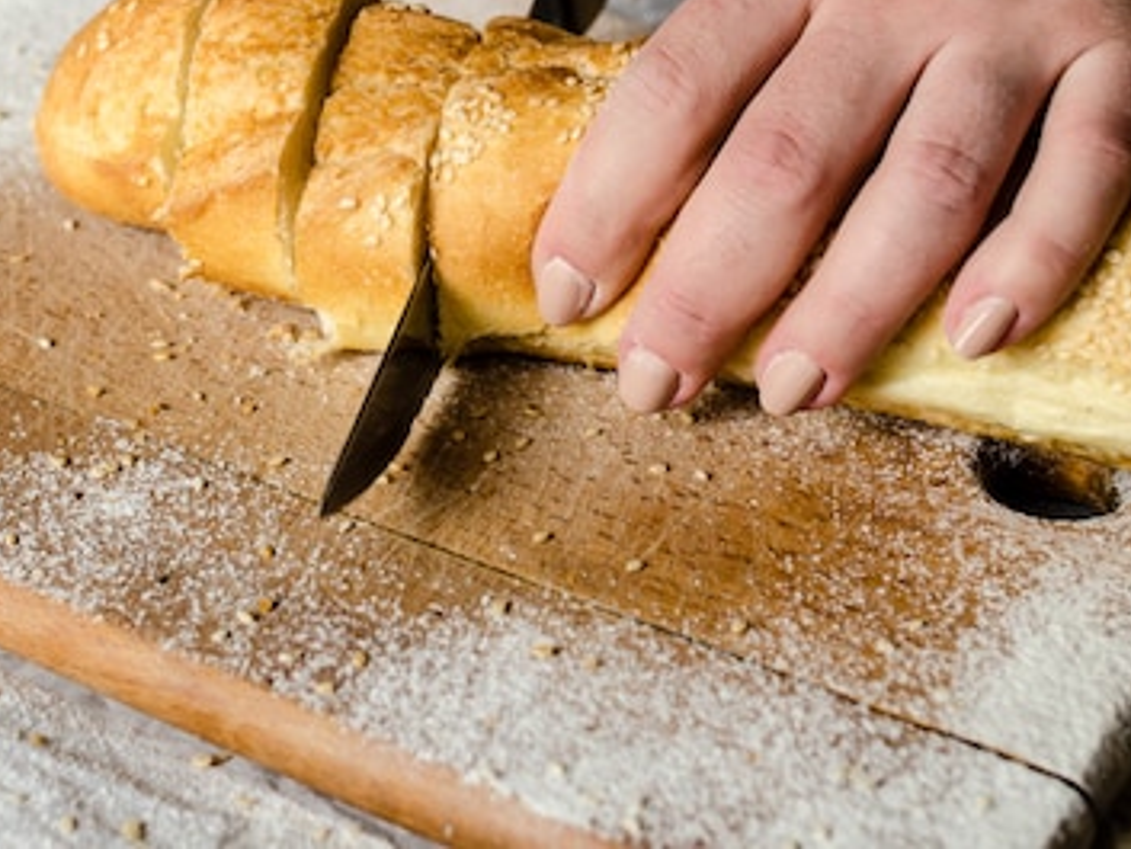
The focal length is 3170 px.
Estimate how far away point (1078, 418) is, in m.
0.654
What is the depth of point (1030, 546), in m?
0.642
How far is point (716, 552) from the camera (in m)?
0.643
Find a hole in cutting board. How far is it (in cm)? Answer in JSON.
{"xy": [1046, 482], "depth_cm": 67.1}
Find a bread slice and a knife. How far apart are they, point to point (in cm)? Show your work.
Bread slice: pixel (376, 171), depth ≈ 68.9 cm
Knife: pixel (424, 296), depth ≈ 68.1 cm
Offset across the image ≈ 2.9 cm
Depth offset = 68.9 − 68.1 = 0.8 cm
Straight-line distance = √(offset across the image² + depth offset²) = √(2.9² + 0.8²) = 3.0 cm
